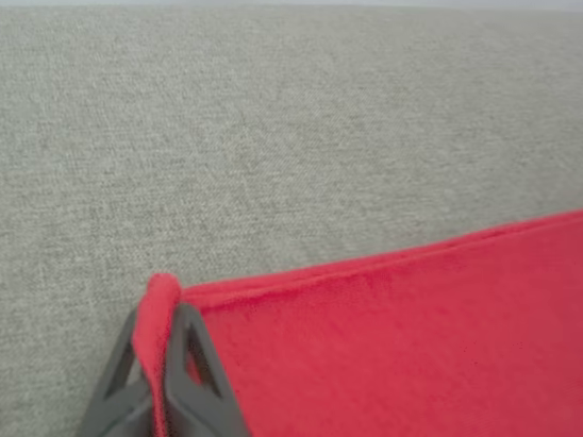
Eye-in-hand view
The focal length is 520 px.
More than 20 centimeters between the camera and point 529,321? no
